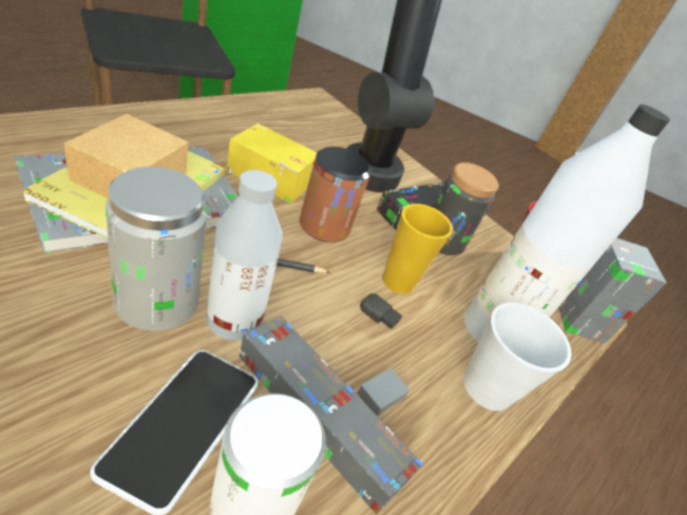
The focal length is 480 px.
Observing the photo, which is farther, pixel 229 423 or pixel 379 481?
pixel 379 481

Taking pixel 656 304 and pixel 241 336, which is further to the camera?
pixel 656 304

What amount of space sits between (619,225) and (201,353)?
430mm

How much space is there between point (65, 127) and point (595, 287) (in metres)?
0.757

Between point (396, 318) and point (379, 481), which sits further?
point (396, 318)

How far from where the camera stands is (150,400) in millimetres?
432

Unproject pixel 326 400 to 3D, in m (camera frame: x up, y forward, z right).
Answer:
(-0.131, 0.432, -0.015)

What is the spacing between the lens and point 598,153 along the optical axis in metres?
0.448

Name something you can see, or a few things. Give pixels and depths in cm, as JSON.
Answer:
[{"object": "box", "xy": [121, 152], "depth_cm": 55.6}, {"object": "phone", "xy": [174, 434], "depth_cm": 40.6}, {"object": "cup", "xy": [415, 246], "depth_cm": 56.3}, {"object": "plug", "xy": [380, 310], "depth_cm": 56.8}]

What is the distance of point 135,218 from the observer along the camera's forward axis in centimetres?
39.4

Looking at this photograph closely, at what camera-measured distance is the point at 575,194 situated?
0.455m

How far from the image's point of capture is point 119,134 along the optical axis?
0.581m

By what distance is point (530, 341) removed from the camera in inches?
20.77

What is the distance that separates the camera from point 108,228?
419mm

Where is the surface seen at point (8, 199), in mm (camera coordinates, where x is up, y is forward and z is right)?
(64, 567, -377)

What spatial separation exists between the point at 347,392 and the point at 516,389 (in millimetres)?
180

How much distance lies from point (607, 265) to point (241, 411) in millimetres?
514

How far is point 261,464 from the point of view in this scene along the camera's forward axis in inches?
11.43
